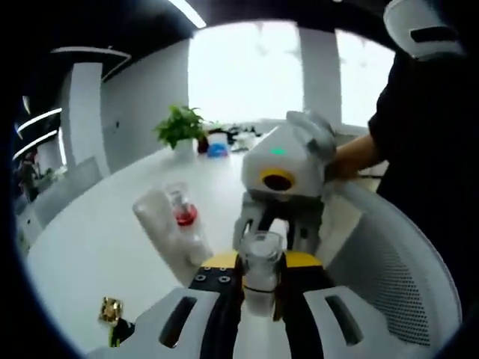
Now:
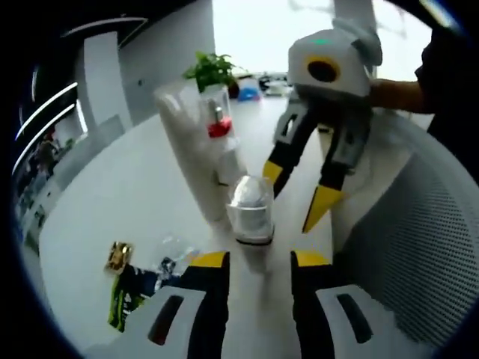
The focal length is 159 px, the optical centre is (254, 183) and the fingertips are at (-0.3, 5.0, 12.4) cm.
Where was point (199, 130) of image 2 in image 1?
[170, 224]
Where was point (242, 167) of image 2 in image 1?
[208, 250]
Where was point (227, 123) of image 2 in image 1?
[194, 212]
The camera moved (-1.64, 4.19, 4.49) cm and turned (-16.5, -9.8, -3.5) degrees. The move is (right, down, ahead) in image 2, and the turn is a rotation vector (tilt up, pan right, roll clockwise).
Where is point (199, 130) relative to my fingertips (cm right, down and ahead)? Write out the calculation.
Match in image 1: (170, 224)
Lens distortion: too large to triangulate
Depth ≈ 13.1 cm
Right of the camera ≈ -5.0 cm
Down from the camera ≈ -4.8 cm
Offset = (right, down, depth) − fingertips = (-5.0, -4.8, 13.1) − (-0.3, 5.0, 12.4) = (-4.7, -9.8, 0.7) cm
Would closing now pinch that exact spot? no
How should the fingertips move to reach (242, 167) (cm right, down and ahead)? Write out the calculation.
Match in image 1: (208, 250)
Lens distortion: too large to triangulate
Depth ≈ 15.5 cm
Right of the camera = (x − centre x) × depth / focal length = (242 − 254) × 15.5 / 159 = -1.2 cm
Down from the camera = (y − centre y) × depth / focal length = (167 − 183) × 15.5 / 159 = -1.6 cm
Offset = (right, down, depth) − fingertips = (-1.2, -1.6, 15.5) − (-0.3, 5.0, 12.4) = (-0.9, -6.6, 3.1) cm
Would closing now pinch that exact spot? no
